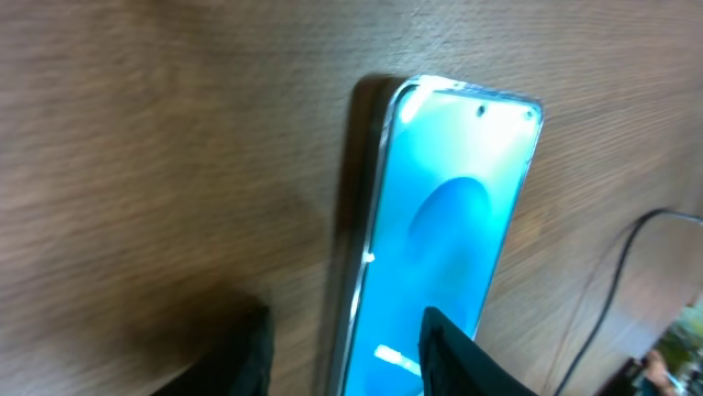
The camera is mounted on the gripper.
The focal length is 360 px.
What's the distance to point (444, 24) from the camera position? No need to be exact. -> 10 centimeters.
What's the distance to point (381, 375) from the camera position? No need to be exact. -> 12 centimeters.
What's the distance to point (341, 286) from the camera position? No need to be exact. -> 11 centimeters.
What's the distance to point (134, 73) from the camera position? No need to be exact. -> 6 centimeters.
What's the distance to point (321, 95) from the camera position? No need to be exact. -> 8 centimeters.
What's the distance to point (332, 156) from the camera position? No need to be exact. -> 9 centimeters.
